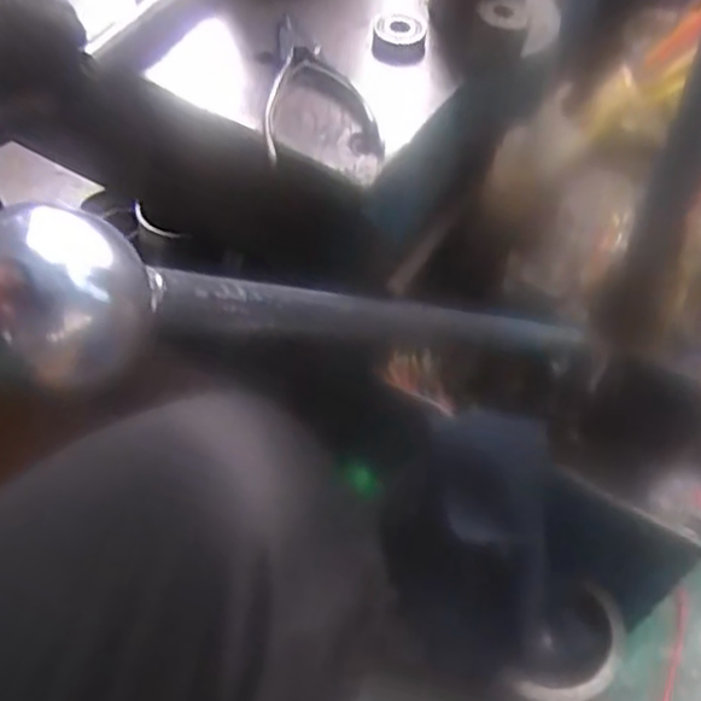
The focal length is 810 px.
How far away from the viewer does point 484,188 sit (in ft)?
1.839

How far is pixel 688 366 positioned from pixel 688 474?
0.083 metres

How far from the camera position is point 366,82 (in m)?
0.512

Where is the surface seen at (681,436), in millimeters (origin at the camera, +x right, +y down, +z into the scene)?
(233, 61, 546)

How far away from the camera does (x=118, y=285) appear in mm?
127

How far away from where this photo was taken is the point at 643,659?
2.314 ft

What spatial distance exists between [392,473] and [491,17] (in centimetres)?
27.6

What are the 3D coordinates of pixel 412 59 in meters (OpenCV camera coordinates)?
(0.041, -0.178, 0.517)

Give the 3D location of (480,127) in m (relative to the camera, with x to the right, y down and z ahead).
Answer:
(0.086, -0.142, 0.530)

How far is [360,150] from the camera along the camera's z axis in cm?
47.6

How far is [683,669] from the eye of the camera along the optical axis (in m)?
0.702

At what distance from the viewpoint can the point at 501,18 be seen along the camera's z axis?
0.490 meters

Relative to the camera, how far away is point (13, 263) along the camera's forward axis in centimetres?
12.2

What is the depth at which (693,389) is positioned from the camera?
1.741 feet

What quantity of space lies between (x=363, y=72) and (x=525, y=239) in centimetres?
15.5

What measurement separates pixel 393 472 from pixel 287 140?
201 millimetres
